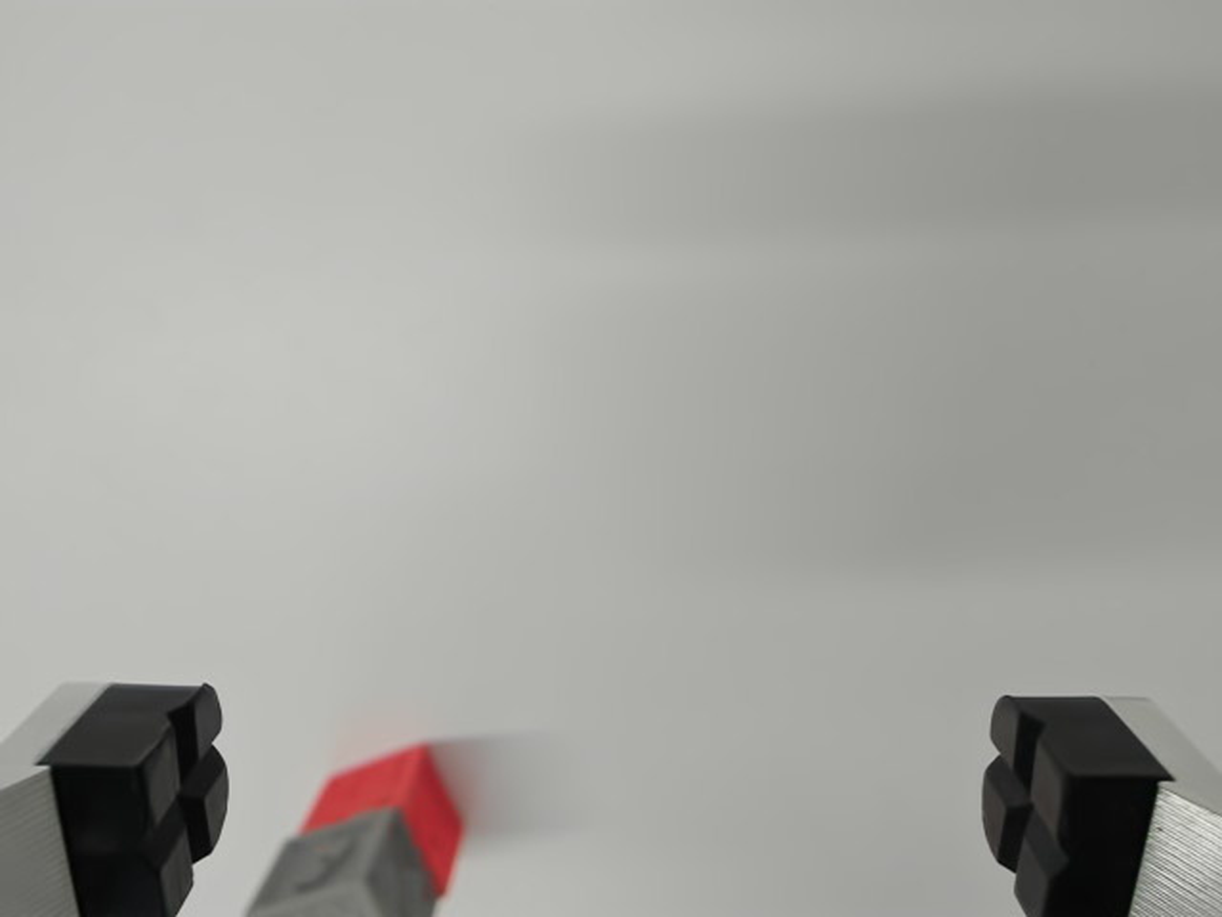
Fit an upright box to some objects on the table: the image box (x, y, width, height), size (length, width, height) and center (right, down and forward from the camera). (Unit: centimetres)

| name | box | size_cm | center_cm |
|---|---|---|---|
| red cube | [302, 745, 160, 151] | [7.2, 4.6, 4.1] | [-10.2, 16.5, 47.3] |

